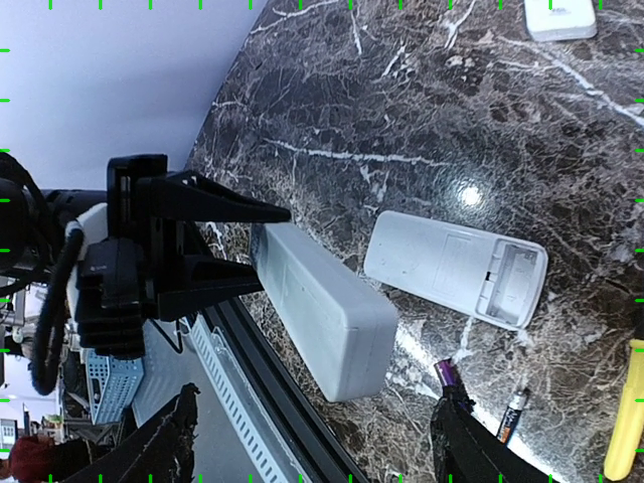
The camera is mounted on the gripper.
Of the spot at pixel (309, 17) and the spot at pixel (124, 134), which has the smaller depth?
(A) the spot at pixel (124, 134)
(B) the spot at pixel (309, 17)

(B)

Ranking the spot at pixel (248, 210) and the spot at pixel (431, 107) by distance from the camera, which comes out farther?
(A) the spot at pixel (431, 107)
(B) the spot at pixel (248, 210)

(A)

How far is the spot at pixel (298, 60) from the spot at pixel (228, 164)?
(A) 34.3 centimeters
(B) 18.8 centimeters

(B)

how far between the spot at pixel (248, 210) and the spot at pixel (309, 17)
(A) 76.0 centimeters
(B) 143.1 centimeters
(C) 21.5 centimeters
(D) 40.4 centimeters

(D)

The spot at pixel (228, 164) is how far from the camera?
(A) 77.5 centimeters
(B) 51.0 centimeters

(B)

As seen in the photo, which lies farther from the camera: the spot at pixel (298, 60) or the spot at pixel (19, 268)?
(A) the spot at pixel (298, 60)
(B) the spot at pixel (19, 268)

(A)

